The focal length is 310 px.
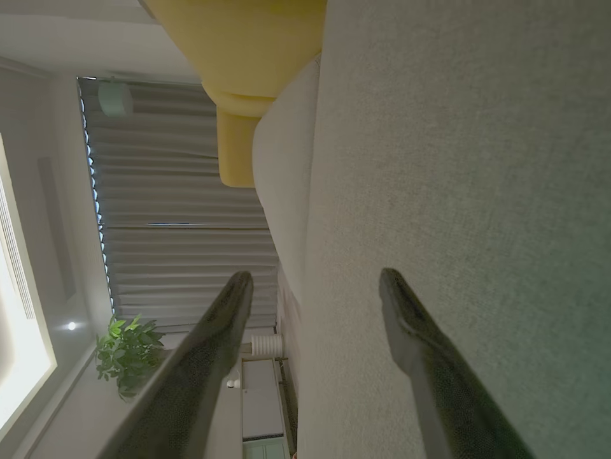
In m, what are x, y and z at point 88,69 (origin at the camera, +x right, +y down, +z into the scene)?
(-1.917, -1.412, 2.844)

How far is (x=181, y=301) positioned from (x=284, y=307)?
1.458 m

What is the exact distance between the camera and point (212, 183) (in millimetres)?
3739

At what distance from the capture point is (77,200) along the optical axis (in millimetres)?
3485

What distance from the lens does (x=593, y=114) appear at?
0.085 m

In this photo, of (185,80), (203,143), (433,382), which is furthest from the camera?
(203,143)

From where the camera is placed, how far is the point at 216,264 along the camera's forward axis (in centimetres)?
400.5

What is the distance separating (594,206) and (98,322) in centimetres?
479.2

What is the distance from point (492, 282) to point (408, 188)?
0.071m

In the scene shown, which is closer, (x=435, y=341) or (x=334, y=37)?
(x=435, y=341)

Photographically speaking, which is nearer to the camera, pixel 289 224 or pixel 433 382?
pixel 433 382

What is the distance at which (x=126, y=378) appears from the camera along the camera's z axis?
309.4 centimetres

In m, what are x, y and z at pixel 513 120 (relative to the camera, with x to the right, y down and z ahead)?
(0.074, -0.039, 0.112)

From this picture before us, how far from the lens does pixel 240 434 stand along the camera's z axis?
230.0 cm

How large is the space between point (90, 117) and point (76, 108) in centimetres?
14.4

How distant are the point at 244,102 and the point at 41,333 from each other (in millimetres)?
2931

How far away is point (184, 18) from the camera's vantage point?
0.585 metres

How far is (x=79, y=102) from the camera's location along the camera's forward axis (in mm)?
3273

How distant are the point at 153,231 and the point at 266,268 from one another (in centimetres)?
142.3

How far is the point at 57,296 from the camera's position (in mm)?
3212

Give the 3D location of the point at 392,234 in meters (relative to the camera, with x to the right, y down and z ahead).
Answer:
(0.052, 0.003, 0.187)

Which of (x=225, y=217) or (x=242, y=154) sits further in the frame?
(x=225, y=217)

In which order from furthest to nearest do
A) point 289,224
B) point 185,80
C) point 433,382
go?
point 185,80
point 289,224
point 433,382
